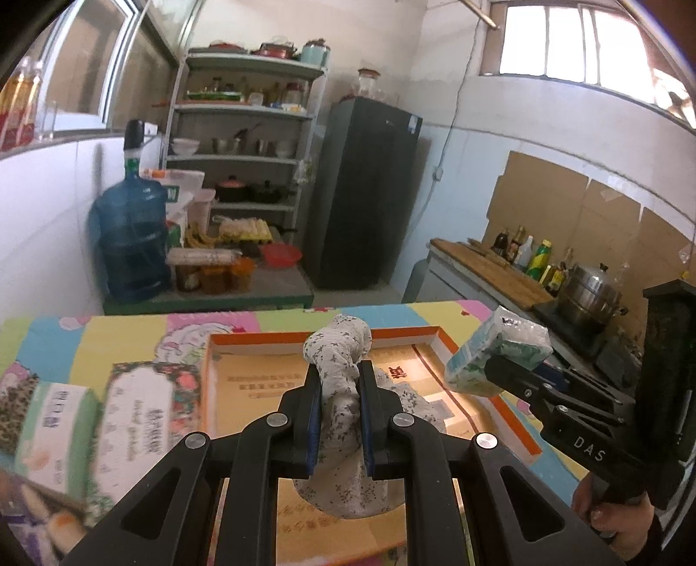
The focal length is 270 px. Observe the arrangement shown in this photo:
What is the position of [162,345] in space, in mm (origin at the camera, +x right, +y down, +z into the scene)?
(-212, 58, 260)

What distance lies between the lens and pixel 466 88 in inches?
54.59

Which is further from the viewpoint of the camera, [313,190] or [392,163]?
[313,190]

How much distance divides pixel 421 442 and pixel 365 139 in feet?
6.238

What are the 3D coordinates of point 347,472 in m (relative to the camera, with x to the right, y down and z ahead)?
(0.002, 0.062, 0.081)

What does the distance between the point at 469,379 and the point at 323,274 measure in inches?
75.65

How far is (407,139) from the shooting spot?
1.671 metres

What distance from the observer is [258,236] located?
130.7 cm

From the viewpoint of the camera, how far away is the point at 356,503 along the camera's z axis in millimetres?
76

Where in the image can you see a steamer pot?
(587, 296)

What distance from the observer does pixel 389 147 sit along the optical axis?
1683 mm

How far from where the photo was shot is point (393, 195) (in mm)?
1942

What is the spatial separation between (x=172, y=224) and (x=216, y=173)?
1.008 metres

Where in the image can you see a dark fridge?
(366, 192)

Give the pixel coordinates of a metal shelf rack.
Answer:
(244, 153)

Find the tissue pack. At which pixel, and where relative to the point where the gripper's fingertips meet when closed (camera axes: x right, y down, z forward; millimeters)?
(496,348), offset (101, -1, 22)

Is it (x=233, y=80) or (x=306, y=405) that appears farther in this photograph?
(x=233, y=80)

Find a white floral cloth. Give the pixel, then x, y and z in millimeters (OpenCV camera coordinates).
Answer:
[344,440], at (0, 50, 84)

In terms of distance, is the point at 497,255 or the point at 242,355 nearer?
the point at 242,355

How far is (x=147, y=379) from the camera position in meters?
0.157

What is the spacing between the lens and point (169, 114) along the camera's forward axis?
3.652 feet

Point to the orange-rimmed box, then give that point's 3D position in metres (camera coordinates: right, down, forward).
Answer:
[257, 340], at (-0.092, 0.046, 0.275)

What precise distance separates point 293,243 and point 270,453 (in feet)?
7.652
